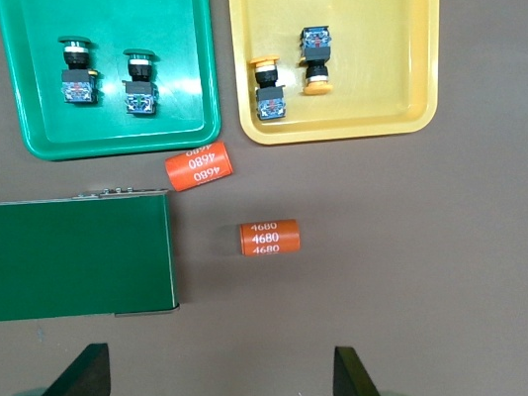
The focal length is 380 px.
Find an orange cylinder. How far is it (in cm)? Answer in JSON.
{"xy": [278, 237], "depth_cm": 51.8}
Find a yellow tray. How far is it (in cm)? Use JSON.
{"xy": [383, 19], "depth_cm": 50.5}
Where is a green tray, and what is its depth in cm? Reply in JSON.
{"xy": [161, 16], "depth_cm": 48.8}
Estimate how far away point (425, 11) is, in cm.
48.5
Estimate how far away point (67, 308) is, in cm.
48.2
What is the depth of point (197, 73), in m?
0.507
